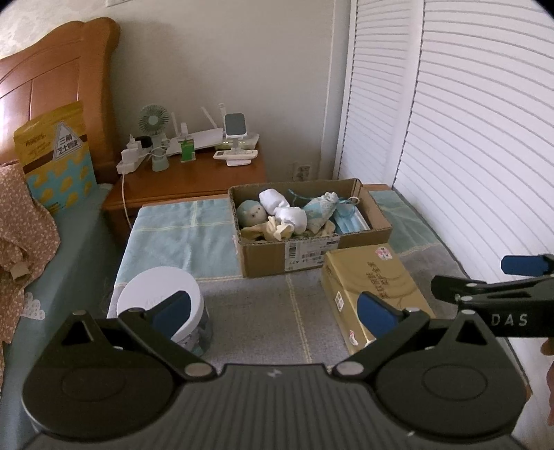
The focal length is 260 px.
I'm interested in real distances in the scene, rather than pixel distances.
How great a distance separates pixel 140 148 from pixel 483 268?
973 millimetres

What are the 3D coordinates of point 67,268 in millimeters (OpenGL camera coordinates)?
(-487, -85, -460)

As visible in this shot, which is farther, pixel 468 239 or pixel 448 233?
pixel 448 233

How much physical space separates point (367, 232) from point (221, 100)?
787 millimetres

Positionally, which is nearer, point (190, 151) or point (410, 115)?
point (410, 115)

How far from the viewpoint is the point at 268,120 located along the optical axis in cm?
94.6

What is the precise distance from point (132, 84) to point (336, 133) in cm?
83.2

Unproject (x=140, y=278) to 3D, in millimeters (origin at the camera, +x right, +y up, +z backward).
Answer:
(-153, -52, -265)

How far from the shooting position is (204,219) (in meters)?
0.462

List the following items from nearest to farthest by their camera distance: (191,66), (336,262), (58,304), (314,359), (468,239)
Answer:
1. (314,359)
2. (336,262)
3. (468,239)
4. (58,304)
5. (191,66)

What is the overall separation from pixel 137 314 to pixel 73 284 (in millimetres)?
576

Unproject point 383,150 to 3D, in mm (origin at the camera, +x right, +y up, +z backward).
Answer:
(317, 238, -679)

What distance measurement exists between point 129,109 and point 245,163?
21.09 inches

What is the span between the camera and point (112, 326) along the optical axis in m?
0.077

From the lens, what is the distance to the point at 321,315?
313 mm

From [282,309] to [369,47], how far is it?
0.806 meters

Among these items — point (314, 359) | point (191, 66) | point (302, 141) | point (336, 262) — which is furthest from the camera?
point (302, 141)

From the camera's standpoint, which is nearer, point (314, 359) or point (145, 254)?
point (314, 359)

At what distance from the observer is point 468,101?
30.9cm

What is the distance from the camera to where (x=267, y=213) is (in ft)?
1.340

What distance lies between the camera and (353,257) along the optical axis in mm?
309

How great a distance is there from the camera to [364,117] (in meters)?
0.758

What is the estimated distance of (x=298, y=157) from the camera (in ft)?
3.503
